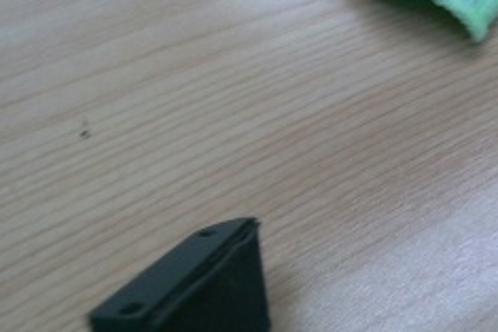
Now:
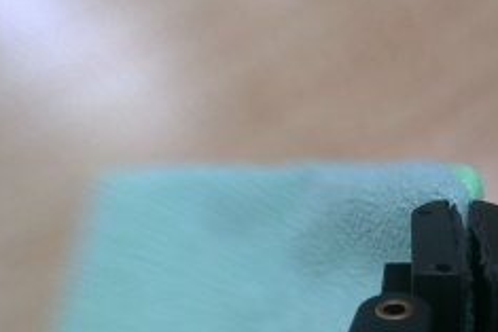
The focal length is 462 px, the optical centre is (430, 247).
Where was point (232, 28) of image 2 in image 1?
out of view
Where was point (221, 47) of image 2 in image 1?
out of view
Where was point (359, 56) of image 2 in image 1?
out of view
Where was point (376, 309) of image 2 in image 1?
on the gripper
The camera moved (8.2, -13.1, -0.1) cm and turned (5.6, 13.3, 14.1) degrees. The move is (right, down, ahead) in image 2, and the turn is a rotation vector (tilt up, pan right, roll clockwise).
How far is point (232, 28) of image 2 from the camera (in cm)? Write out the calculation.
Same point in image 1: out of view, so can't triangulate
Estimated depth: about 25.9 cm
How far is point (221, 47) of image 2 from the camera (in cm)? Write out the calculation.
Same point in image 1: out of view, so can't triangulate
Estimated depth: about 25.0 cm
